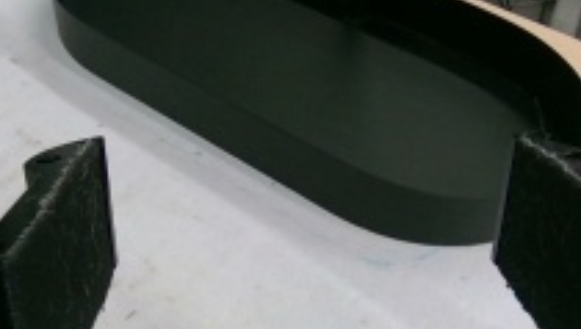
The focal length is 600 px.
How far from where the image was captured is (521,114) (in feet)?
1.067

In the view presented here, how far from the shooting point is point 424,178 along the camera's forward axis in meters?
0.282

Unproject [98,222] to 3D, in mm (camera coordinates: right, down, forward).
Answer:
(-34, 10, 105)

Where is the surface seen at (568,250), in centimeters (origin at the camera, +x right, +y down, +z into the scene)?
(4.1, 1.3, 9.1)

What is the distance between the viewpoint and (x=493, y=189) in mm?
282

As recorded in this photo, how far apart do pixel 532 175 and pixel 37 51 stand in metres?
0.285

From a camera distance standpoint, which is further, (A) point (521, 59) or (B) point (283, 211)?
(A) point (521, 59)

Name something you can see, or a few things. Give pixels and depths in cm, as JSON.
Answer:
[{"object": "black oval tray", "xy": [280, 175], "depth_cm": 26.4}]

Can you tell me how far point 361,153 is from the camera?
28.9cm

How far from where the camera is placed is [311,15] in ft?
1.224

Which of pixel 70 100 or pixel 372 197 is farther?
pixel 70 100

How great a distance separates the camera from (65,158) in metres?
0.097

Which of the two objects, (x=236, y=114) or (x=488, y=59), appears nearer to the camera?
(x=236, y=114)

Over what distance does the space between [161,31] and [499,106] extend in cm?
18.9

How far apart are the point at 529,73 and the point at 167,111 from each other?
191mm

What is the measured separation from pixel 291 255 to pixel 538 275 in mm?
148

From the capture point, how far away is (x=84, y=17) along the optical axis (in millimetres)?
344

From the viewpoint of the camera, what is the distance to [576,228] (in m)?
0.089
